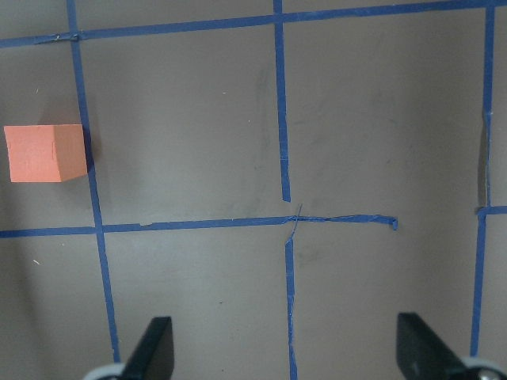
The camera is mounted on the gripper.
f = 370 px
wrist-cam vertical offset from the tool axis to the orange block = up 0.07 m
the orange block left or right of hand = left
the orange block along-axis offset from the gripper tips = 0.25 m
